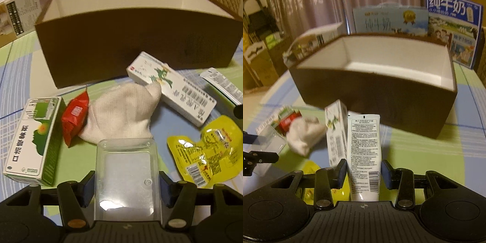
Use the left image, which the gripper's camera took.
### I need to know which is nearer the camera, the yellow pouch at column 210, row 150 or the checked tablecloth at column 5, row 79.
The yellow pouch

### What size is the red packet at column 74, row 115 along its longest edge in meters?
0.065 metres

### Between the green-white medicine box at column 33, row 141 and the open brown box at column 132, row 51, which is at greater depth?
The open brown box

